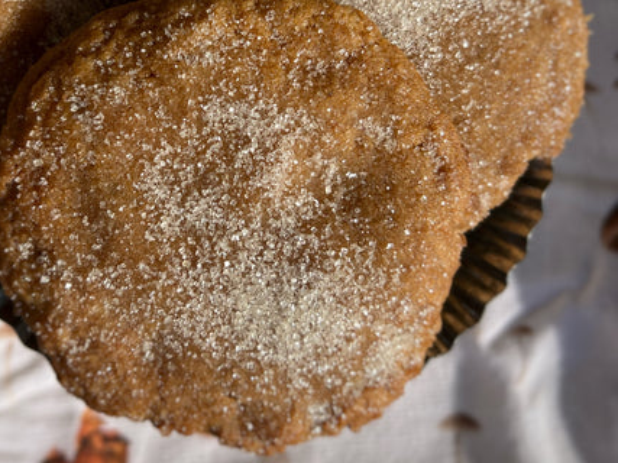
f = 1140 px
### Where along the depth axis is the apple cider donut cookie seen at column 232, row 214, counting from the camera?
Approx. 19.7 cm

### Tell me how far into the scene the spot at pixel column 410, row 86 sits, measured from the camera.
Approx. 19.8 cm

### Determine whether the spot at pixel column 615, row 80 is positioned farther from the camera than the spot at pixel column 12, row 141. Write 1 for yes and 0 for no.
1

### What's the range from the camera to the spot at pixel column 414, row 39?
Approx. 20.5 cm

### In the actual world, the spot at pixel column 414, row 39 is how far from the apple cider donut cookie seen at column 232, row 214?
Approx. 4.6 cm

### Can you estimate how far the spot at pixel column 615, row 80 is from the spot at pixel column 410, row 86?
Approx. 9.1 cm

